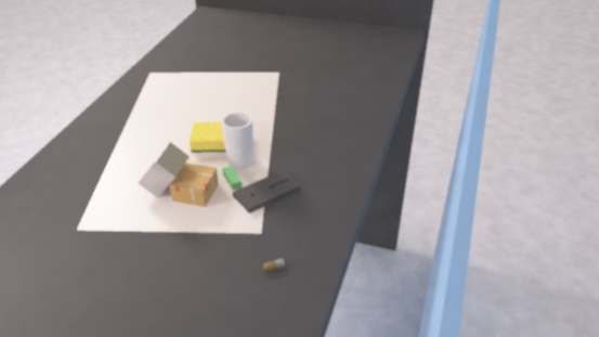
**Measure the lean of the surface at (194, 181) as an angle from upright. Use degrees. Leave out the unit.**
90

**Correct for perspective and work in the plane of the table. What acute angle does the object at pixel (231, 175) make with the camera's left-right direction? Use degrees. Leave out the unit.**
65

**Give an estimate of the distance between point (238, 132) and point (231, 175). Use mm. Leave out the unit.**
88

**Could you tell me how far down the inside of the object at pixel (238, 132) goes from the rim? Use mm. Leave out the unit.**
102

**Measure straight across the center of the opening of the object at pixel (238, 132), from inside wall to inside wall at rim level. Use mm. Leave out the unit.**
54

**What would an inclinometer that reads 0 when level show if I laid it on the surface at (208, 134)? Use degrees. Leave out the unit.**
1

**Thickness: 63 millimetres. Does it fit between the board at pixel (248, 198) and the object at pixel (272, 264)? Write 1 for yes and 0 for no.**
1

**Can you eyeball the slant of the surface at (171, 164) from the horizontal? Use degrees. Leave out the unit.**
39

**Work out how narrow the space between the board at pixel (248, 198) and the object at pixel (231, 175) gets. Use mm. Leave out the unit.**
12

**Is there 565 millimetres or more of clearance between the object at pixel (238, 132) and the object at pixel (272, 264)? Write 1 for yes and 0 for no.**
0

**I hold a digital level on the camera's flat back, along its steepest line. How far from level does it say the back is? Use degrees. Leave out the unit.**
52

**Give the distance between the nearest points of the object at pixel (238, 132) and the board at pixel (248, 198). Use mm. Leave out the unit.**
60

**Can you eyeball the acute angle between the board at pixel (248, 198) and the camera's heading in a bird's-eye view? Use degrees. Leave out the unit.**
55

